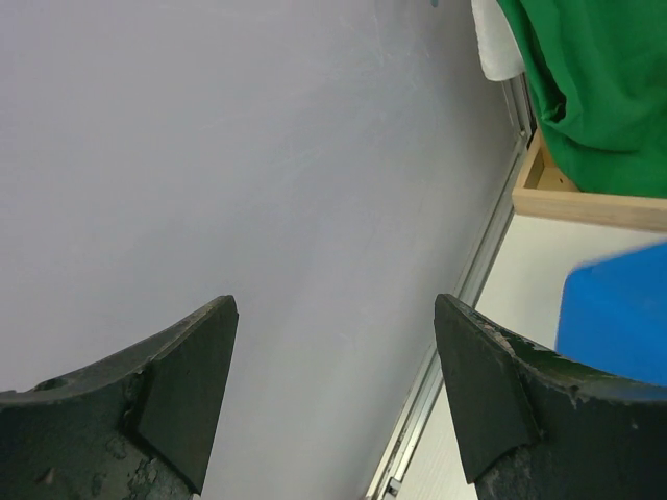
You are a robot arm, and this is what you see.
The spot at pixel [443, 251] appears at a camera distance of 0.602 meters.
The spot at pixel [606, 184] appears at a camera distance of 0.546 meters.
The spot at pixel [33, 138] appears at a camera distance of 0.221 meters.
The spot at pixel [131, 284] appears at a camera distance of 0.275 meters.
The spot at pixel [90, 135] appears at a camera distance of 0.241 meters.
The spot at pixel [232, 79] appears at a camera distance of 0.303 meters.
